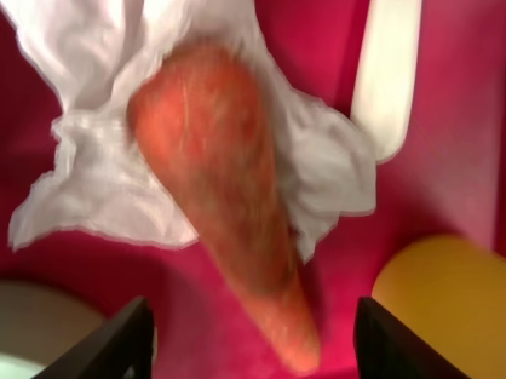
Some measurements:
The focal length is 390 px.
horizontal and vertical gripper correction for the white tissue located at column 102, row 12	Left by 3.5 cm, then up by 6.7 cm.
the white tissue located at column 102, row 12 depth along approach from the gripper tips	2.7 cm.
